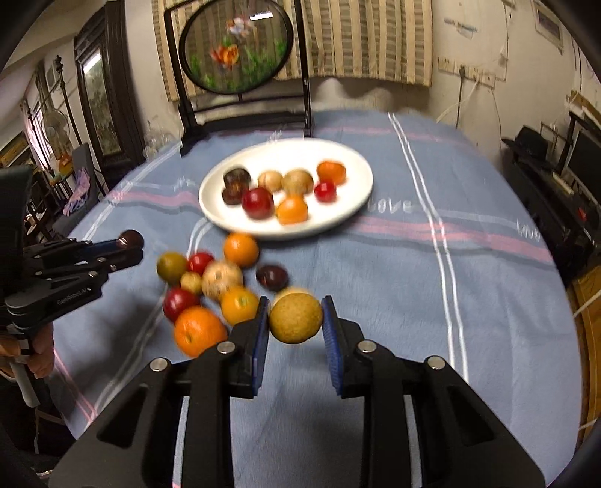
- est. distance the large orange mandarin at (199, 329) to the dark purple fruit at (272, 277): 0.085 metres
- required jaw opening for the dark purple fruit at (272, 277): 0.032 metres
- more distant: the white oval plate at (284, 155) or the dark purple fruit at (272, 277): the white oval plate
